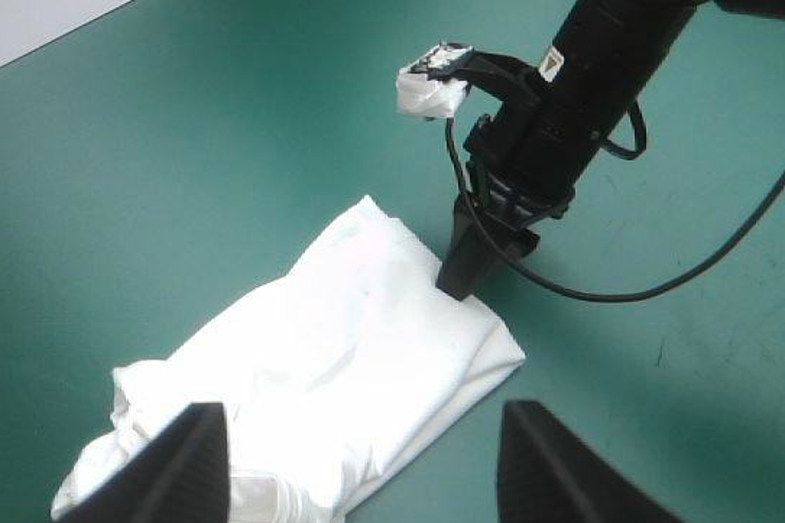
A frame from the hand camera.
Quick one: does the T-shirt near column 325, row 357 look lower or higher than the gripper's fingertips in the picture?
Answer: In the picture, the T-shirt near column 325, row 357 appears higher than the gripper's fingertips.
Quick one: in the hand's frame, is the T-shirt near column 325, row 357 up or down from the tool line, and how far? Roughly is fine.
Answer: It's 15 cm down.
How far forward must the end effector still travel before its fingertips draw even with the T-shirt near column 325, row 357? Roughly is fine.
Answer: Approx. 32 cm.
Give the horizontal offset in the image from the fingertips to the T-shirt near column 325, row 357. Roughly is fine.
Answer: Around 2 cm to the left.
